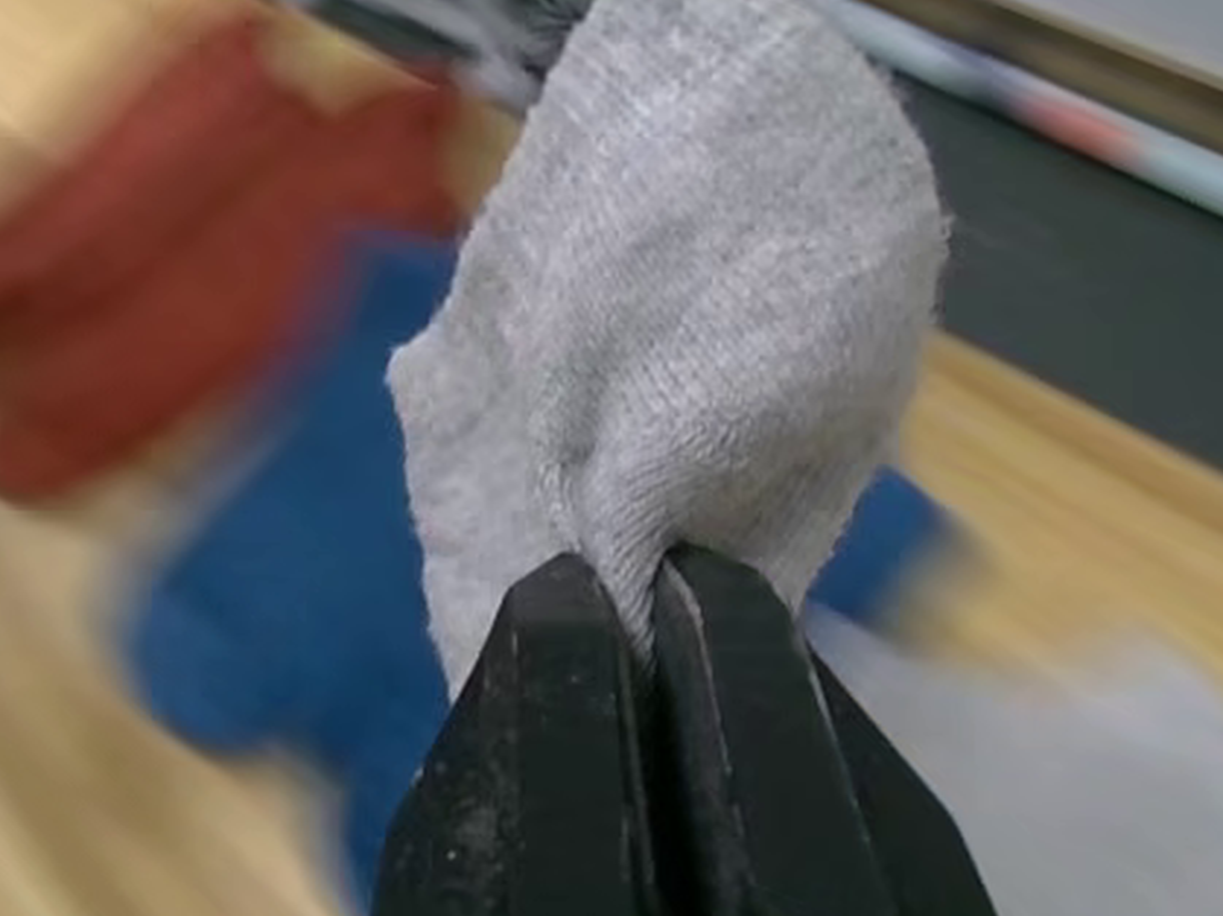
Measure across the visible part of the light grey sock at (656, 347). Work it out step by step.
Real span ≈ 4.5 cm
Edge pixels: (465, 242), (877, 468)
Span in the image = sqrt((877 - 465)^2 + (468 - 242)^2) = 470 px
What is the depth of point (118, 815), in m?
0.278
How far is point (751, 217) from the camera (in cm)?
9.7
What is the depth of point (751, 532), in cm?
9.6
